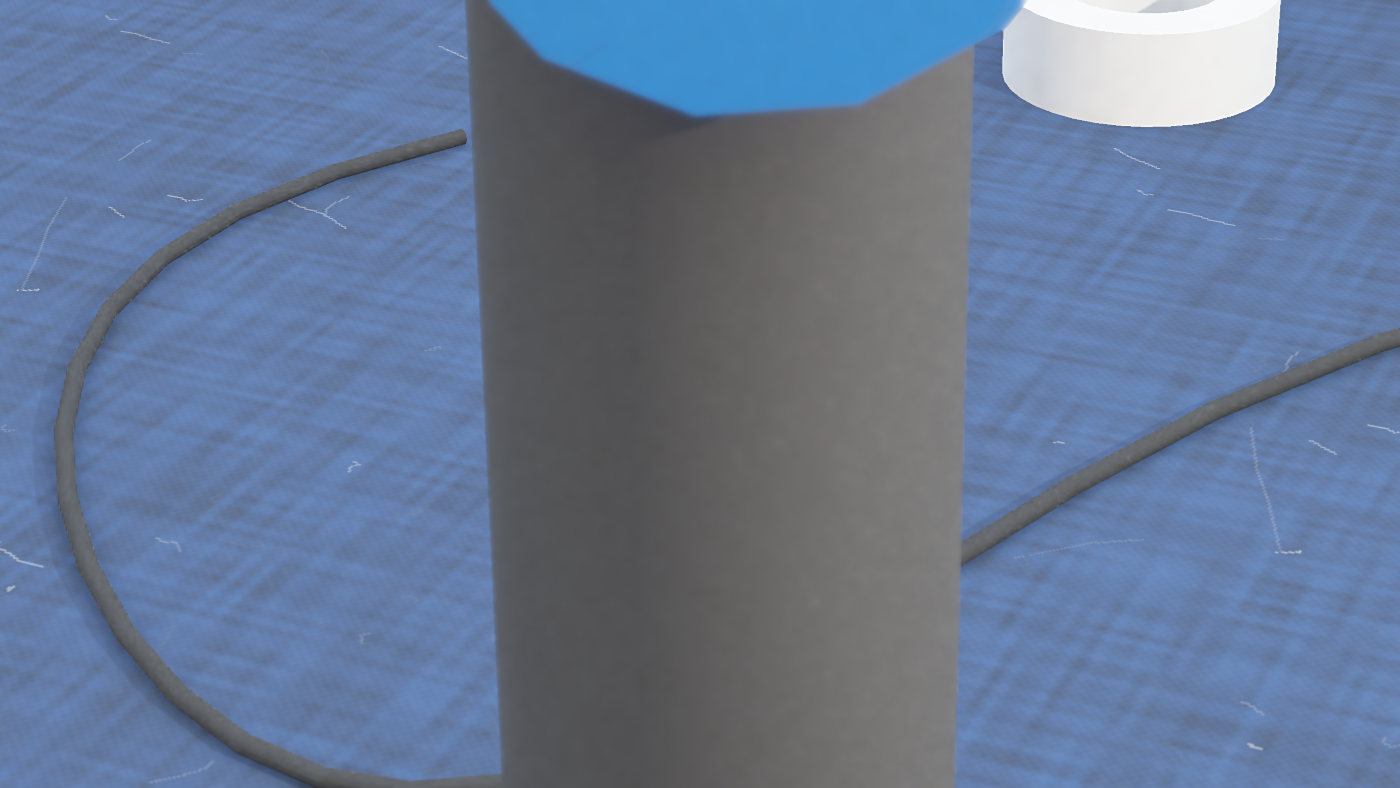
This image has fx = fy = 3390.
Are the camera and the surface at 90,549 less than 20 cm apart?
Nope.

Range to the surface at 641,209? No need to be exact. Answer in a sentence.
It's roughly 27 cm from the lens.

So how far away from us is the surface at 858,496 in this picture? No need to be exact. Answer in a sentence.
Its depth is about 29 cm.

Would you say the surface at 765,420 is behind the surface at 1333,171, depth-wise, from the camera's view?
Nope.

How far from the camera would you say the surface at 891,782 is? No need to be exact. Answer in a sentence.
The camera is 30 cm from the surface at 891,782.

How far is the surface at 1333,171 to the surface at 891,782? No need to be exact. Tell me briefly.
About 36 cm apart.

